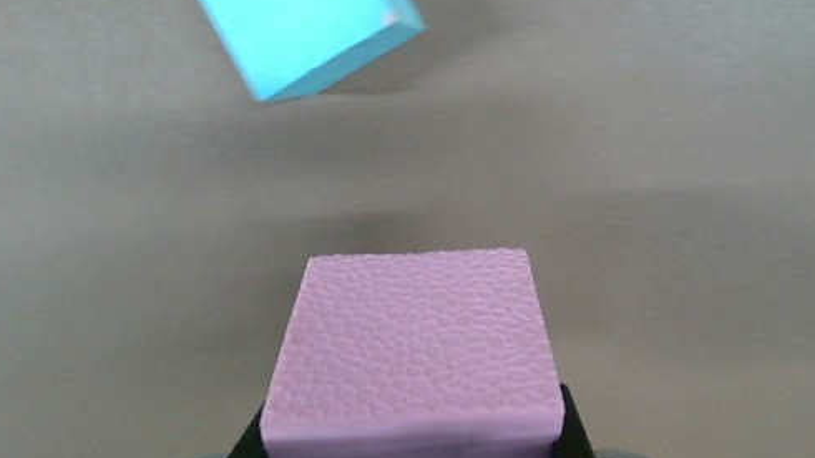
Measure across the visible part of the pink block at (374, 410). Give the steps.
True size ≈ 5.7 cm
Opposite edges: (264, 410), (561, 410)
Size in pixels = 561 − 264 = 297 px
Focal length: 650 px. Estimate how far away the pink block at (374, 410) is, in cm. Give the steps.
Depth = focal length × true size / size in pixels = 650 × 5.7 / 297 = 12.5 cm
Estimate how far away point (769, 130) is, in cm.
27.2
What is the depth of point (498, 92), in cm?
28.2
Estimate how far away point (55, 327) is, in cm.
32.7
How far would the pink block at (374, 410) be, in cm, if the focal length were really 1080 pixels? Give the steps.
Depth = focal length × true size / size in pixels = 1080 × 5.7 / 297 = 20.7 cm
